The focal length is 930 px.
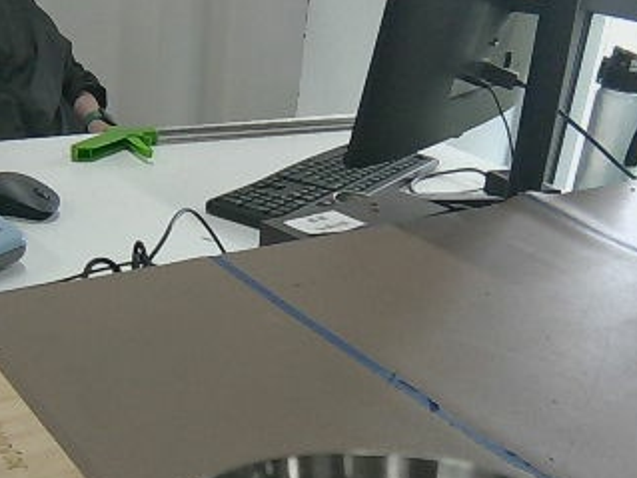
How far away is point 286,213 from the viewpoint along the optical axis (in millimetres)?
1146

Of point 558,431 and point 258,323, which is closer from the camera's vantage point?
point 558,431

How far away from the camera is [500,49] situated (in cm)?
114.3

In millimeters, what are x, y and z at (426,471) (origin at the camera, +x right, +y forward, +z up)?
(21, 176, -44)

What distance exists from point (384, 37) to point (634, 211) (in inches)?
14.25

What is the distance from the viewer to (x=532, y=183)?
112.5 cm

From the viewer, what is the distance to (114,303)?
67.3cm

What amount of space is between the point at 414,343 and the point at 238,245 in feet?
1.46

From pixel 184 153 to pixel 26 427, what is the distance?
94.8cm

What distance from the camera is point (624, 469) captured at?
0.55m

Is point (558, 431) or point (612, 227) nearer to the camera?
point (558, 431)

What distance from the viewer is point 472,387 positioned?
2.040 feet

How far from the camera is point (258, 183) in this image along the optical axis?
1259mm

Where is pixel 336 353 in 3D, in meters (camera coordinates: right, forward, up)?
(0.013, 0.644, -0.079)

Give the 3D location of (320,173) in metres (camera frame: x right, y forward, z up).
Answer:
(0.002, 1.323, 0.092)

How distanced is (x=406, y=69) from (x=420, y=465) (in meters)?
0.79

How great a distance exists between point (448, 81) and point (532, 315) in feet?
1.24

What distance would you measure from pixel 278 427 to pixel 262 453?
0.03 m

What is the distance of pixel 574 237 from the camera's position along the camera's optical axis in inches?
36.91

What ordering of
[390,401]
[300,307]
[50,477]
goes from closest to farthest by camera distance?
[50,477] → [390,401] → [300,307]

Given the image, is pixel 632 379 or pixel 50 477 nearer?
pixel 50 477

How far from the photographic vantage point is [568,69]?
109.0cm

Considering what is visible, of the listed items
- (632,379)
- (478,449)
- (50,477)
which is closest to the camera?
(50,477)
